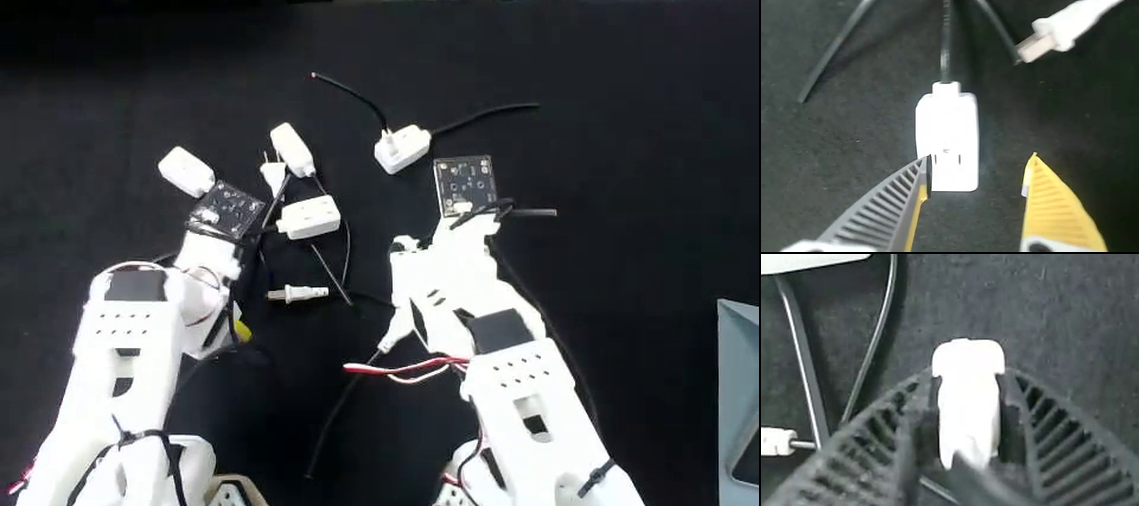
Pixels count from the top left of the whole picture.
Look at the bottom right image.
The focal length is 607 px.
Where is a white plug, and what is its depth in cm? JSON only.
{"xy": [968, 371], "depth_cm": 12.9}
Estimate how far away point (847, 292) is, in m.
0.20
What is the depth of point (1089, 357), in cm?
18.6
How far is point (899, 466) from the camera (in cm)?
10.0
